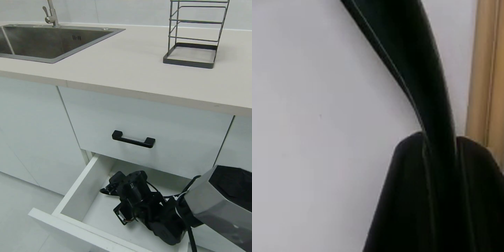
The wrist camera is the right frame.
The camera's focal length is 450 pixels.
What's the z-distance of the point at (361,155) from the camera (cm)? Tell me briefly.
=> It's roughly 15.0 centimetres from the lens.
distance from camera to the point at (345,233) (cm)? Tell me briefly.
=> The depth is 14.4 centimetres.
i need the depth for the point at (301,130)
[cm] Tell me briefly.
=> That's 15.1 centimetres.
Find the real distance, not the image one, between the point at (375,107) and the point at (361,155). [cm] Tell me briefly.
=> Around 1.7 centimetres.
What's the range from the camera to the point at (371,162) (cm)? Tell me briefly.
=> 14.9 centimetres, roughly.
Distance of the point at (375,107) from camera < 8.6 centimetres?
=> no
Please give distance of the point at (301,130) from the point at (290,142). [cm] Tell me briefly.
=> My estimate is 0.5 centimetres.
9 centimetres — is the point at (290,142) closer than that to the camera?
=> no
